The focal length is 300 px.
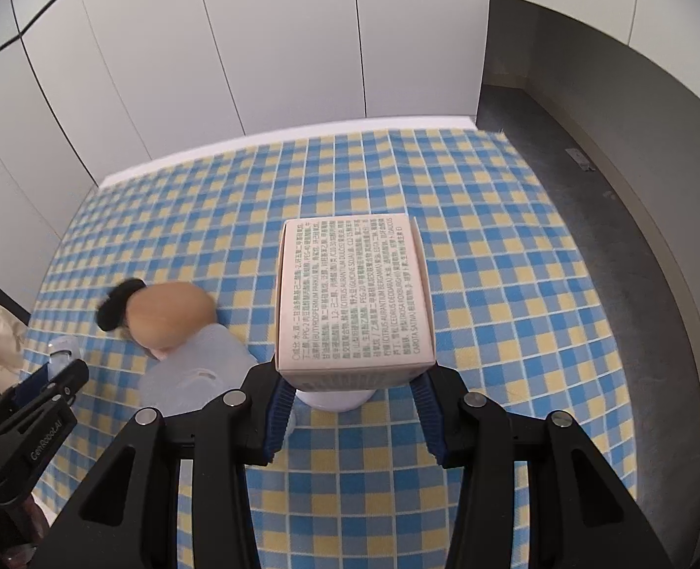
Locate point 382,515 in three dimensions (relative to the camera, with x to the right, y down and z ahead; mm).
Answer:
(18, 131, 134)

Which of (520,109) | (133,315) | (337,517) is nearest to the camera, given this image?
(337,517)

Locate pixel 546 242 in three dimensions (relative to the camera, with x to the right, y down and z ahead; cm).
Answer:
(16.6, -3.3, 21.6)

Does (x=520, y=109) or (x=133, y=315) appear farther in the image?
(x=520, y=109)

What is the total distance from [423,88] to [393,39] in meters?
0.222

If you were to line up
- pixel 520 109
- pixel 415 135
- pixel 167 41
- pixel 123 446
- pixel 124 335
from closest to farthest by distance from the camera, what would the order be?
pixel 123 446 → pixel 124 335 → pixel 415 135 → pixel 167 41 → pixel 520 109

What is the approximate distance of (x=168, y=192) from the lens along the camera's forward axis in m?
0.299

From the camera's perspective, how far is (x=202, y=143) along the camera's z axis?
102.9 centimetres

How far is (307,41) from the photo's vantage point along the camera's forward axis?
2.391 feet

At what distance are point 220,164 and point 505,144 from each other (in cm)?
33.4

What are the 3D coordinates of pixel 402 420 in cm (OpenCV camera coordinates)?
(3.1, 8.0, 16.3)

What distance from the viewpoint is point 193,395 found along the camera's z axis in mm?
159

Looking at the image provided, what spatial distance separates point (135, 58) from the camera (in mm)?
642

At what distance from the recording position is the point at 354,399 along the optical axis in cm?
16.7

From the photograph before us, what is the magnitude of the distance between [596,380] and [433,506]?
13.9 cm

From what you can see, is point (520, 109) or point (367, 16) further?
point (520, 109)

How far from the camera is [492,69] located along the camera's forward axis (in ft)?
4.067

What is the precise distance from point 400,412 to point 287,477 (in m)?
0.078

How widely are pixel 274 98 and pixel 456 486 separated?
1138mm

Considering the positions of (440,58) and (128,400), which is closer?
(128,400)

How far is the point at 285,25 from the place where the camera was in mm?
671

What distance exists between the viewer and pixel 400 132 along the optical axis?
0.309m

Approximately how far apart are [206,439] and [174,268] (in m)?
0.223
